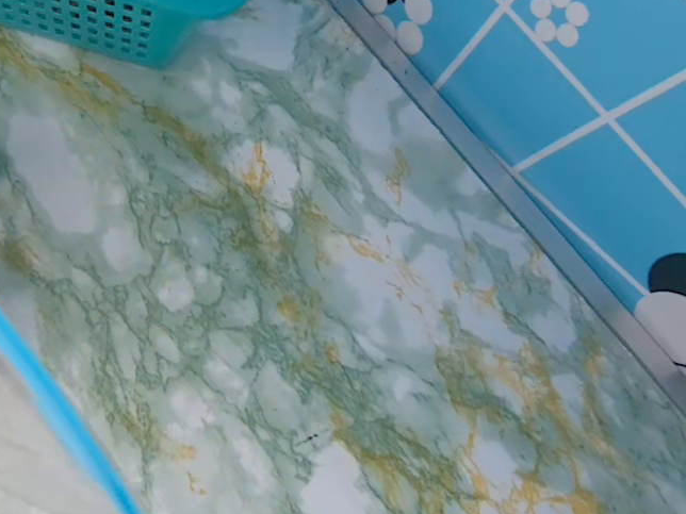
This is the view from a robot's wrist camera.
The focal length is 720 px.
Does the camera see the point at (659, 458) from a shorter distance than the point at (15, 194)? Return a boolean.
false
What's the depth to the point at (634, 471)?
Around 19.6 inches.
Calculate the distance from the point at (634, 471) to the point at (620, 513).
roughly 1.1 inches
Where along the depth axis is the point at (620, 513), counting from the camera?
Roughly 19.0 inches.
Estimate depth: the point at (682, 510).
Around 19.8 inches.
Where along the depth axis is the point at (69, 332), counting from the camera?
Estimated at 15.0 inches.
